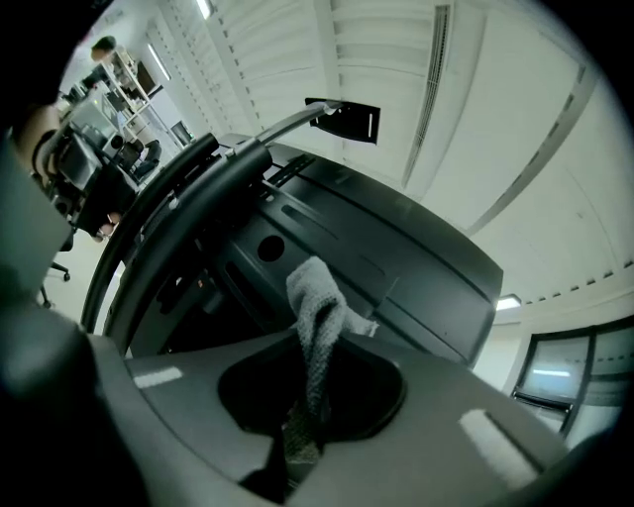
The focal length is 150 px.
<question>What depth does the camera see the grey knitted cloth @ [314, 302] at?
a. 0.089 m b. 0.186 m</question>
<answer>a</answer>
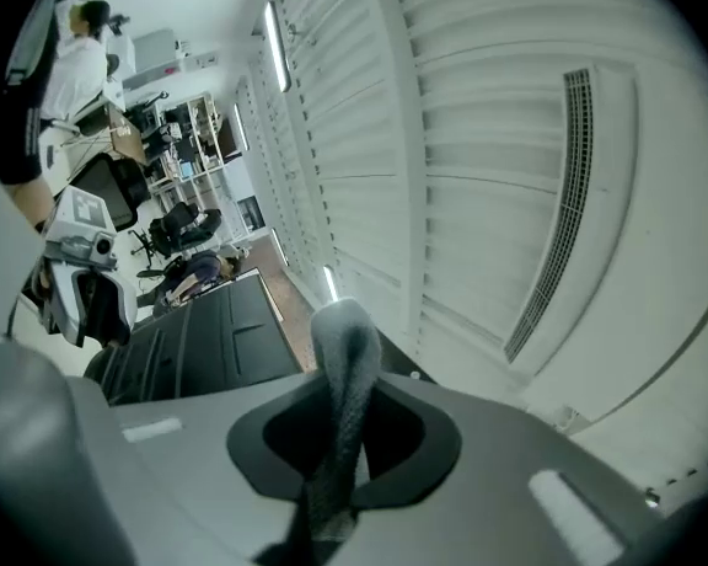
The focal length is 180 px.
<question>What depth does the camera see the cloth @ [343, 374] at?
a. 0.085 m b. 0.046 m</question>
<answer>a</answer>
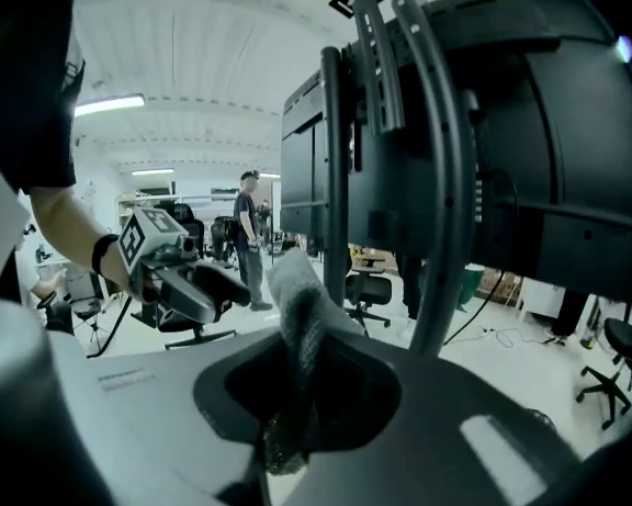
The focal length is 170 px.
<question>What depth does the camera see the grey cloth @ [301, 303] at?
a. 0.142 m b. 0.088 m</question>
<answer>b</answer>
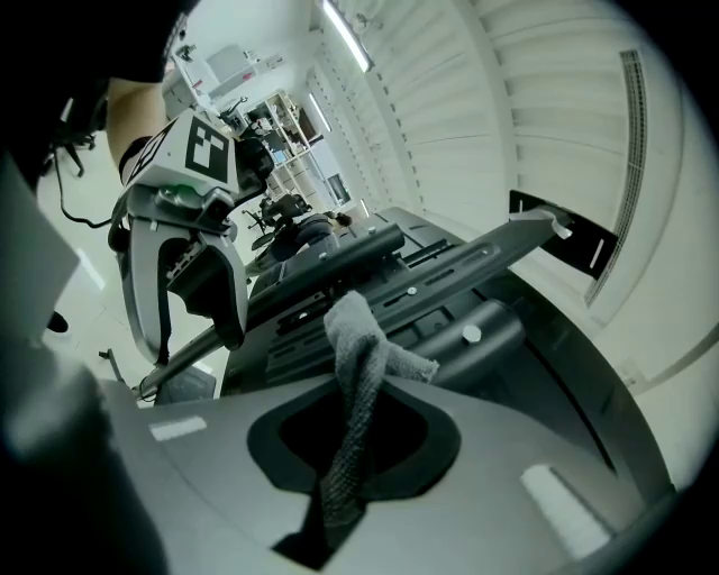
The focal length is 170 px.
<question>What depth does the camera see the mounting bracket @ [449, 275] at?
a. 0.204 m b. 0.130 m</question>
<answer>a</answer>
